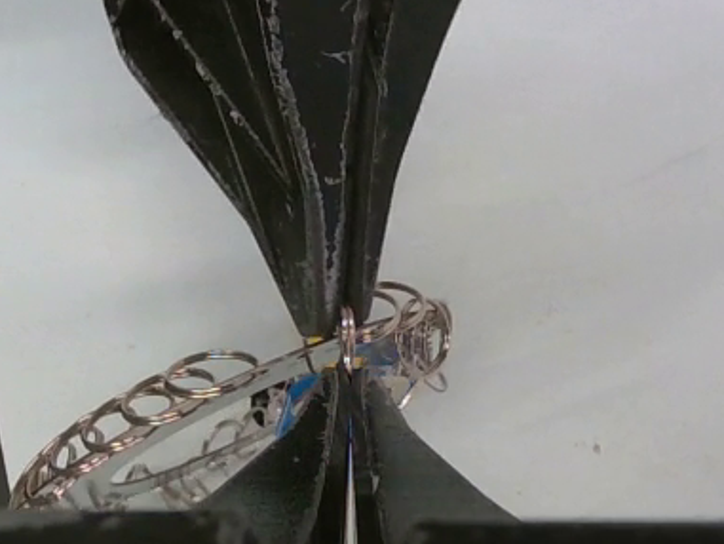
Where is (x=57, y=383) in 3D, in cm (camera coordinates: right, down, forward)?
(-12.6, 4.6, 30.3)

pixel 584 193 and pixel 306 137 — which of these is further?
pixel 584 193

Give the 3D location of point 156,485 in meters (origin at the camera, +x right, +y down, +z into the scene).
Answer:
(-0.078, 0.082, 0.280)

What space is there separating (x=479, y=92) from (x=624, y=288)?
134 mm

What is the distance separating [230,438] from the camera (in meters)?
0.299

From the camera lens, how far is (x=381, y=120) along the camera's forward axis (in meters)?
0.138

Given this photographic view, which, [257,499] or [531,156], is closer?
[257,499]

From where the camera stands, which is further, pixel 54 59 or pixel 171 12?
pixel 54 59

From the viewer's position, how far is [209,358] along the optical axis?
0.311m

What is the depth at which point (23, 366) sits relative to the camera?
0.303 meters

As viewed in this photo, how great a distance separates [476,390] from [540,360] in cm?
3.8

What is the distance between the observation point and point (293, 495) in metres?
0.083

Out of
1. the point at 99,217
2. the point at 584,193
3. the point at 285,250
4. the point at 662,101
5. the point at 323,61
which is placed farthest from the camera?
the point at 662,101

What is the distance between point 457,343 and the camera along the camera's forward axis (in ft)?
1.151

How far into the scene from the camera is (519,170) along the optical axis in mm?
403

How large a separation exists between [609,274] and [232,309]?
0.195m

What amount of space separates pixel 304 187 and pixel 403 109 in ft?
0.077

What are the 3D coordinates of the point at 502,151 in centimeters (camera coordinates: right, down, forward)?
(7.6, -6.5, 40.6)

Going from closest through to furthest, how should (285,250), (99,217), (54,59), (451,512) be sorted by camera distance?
(451,512) < (285,250) < (99,217) < (54,59)

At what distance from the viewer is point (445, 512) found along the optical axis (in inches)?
3.07

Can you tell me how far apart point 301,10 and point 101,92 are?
0.283 m

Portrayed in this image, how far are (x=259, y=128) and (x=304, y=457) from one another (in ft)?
0.239

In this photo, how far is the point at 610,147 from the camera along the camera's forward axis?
425 mm
